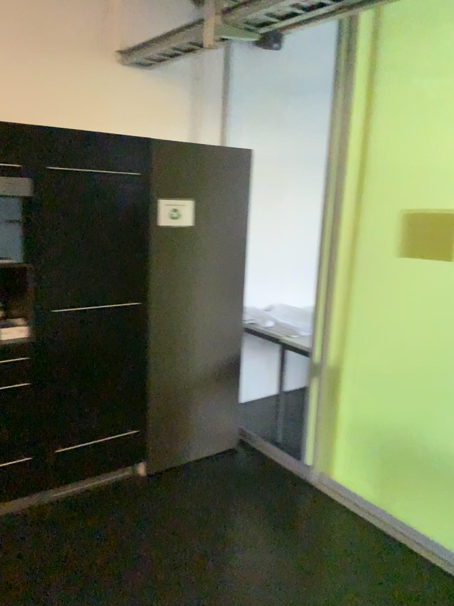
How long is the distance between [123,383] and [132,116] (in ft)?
5.32

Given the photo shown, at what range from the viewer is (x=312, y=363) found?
2935 mm

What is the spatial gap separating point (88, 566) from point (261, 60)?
3.34 meters

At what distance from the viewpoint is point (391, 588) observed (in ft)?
7.34

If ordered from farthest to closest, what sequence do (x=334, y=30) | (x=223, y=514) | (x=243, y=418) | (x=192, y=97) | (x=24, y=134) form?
1. (x=243, y=418)
2. (x=192, y=97)
3. (x=334, y=30)
4. (x=223, y=514)
5. (x=24, y=134)

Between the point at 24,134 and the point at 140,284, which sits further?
the point at 140,284

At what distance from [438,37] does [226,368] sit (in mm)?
2096

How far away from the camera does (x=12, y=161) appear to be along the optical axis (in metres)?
2.30

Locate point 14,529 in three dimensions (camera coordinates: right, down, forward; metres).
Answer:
(-1.01, 1.07, 2.48)

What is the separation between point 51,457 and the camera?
268 centimetres

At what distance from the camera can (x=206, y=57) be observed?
11.3ft

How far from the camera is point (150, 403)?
2984 mm

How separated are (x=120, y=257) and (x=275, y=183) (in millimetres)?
1779

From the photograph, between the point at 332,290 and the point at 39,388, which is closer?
the point at 39,388

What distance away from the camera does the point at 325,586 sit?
2.24m

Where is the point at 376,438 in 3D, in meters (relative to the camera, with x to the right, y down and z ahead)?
(0.76, 0.68, 2.66)

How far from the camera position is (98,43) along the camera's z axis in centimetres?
300

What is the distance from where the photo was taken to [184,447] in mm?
3215

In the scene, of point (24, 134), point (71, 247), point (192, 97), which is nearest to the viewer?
point (24, 134)

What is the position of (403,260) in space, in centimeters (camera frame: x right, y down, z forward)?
(83, -20, 244)

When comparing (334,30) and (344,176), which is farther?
(334,30)

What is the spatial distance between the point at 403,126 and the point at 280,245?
1897 mm

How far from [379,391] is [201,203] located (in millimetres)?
1384
